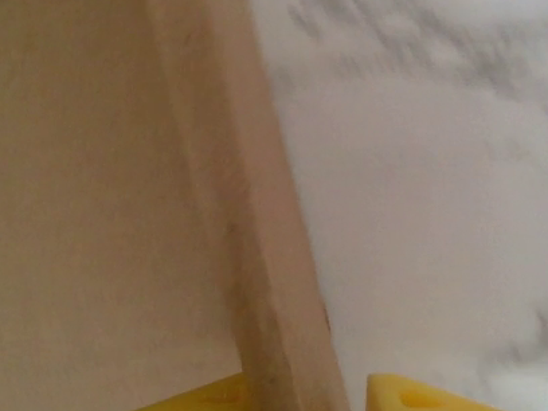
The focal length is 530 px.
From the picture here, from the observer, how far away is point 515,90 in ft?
0.367

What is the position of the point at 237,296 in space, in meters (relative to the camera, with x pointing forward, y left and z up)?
(0.070, 0.005, -0.012)

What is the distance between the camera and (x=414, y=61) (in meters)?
0.115

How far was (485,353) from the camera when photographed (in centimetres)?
11.4

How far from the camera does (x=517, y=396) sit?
113 millimetres

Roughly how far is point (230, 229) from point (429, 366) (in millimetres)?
69

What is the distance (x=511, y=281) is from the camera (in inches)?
4.44

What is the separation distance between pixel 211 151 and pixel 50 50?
0.264 feet

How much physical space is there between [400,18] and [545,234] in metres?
0.058

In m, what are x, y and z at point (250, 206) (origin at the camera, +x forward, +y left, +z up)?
(0.070, 0.003, 0.000)

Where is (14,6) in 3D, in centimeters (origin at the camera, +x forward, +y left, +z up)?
(13.2, 6.3, 4.8)

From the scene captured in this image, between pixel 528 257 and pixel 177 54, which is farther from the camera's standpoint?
pixel 528 257

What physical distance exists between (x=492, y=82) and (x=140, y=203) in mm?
85

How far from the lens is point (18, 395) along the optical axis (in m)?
0.135

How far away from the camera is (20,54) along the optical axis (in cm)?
13.2

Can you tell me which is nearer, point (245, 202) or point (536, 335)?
point (245, 202)

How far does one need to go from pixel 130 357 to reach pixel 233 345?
0.025 m

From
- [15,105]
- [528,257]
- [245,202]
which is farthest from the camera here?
[15,105]

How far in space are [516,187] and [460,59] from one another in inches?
1.22

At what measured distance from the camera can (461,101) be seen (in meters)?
0.114

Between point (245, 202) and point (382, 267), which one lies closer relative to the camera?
point (245, 202)

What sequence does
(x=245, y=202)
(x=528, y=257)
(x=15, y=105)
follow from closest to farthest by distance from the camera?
1. (x=245, y=202)
2. (x=528, y=257)
3. (x=15, y=105)

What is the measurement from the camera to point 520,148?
11.2 cm
